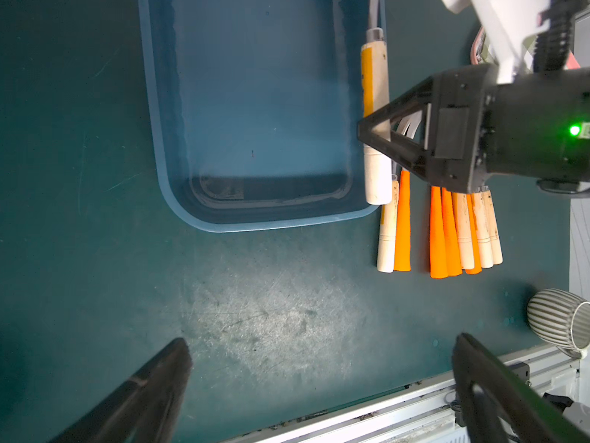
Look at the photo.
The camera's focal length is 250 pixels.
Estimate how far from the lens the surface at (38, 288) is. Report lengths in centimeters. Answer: 26.5 cm
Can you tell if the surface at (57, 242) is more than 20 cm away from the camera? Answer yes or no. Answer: yes
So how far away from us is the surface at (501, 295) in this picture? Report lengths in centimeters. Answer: 47.5 cm
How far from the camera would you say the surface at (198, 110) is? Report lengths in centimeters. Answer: 29.3 cm
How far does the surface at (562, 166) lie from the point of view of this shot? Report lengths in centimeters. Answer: 11.6 cm
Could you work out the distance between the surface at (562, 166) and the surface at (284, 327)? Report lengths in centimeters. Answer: 31.3 cm
